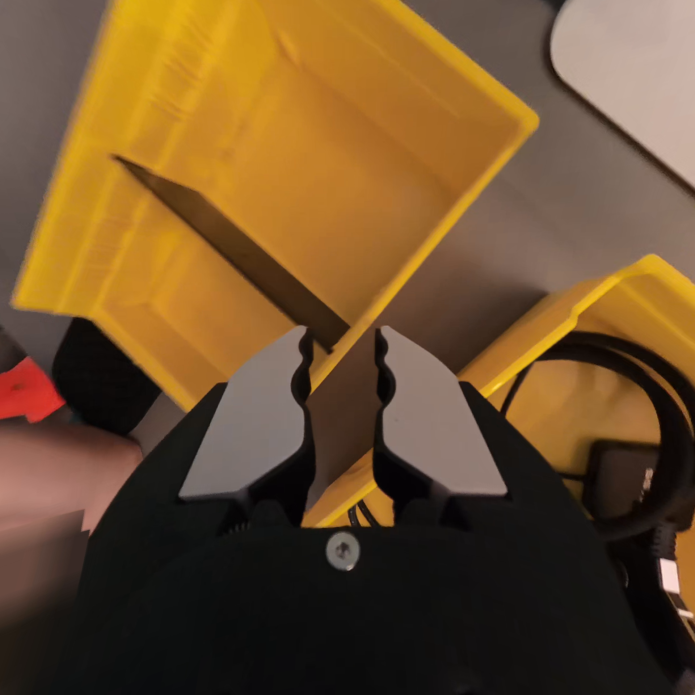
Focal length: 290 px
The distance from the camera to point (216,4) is 179 mm.
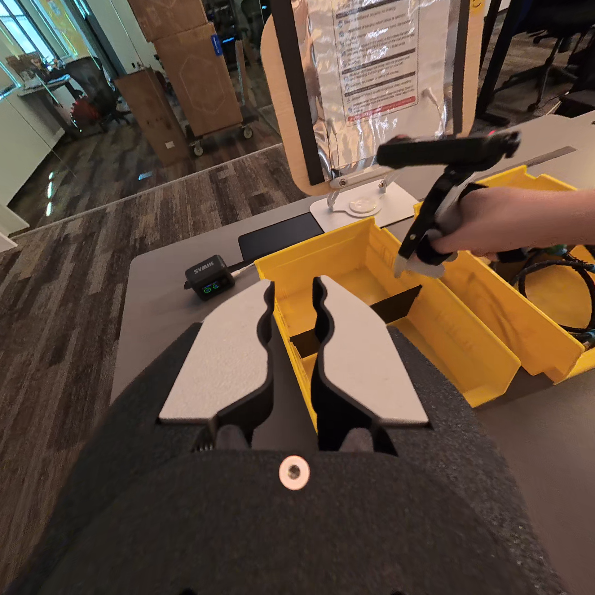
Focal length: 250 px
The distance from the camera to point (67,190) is 2979 mm.
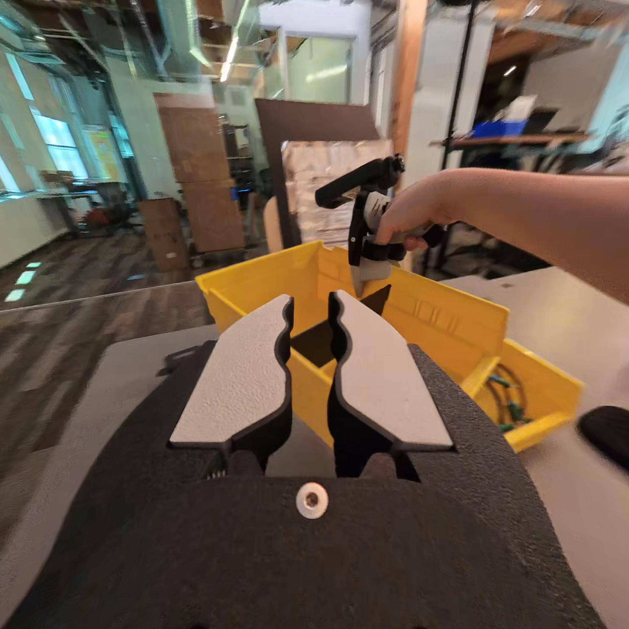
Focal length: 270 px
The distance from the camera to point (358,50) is 3414 mm.
